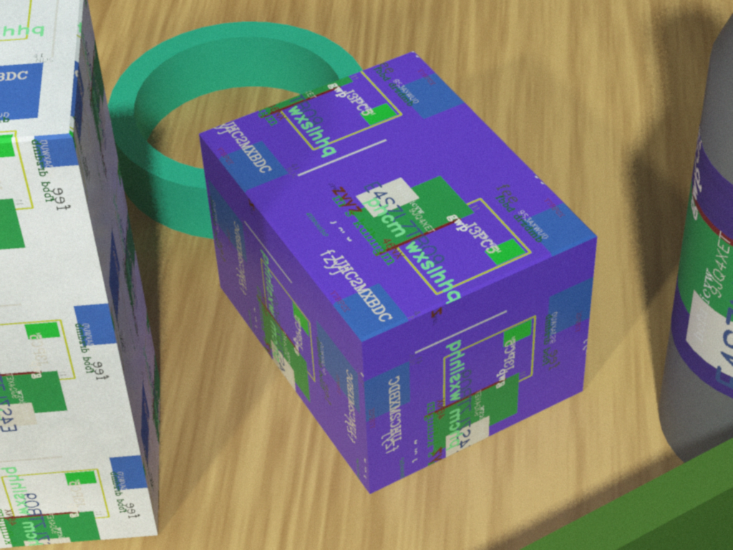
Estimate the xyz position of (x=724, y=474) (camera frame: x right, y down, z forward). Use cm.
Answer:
(8.8, 4.9, 39.9)

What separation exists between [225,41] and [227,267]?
117mm

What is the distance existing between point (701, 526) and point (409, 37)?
11.85 inches

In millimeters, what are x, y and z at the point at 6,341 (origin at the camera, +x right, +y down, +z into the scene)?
(-93, 17, 418)

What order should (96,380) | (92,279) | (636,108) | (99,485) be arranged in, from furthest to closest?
(636,108), (99,485), (96,380), (92,279)

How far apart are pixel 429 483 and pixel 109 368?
0.115 m

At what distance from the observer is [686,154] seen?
1.950 feet

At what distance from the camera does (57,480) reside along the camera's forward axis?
460mm

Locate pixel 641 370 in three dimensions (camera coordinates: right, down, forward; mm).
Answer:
(89, 31, 522)

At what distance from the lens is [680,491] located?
396 mm

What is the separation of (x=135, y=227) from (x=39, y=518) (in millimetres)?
138

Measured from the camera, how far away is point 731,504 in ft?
1.319

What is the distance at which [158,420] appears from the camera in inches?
20.09

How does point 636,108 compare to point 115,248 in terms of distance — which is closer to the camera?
point 115,248

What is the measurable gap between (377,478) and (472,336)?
0.181 ft

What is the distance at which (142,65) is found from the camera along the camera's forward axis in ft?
1.979

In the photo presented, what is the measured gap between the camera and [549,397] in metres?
0.508

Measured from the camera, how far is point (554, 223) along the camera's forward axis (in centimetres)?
47.0

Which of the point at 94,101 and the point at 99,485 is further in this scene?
the point at 99,485

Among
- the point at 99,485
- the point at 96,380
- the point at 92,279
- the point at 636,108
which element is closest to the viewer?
the point at 92,279

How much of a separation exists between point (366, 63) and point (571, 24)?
85mm

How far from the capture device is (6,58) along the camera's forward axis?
0.392 meters
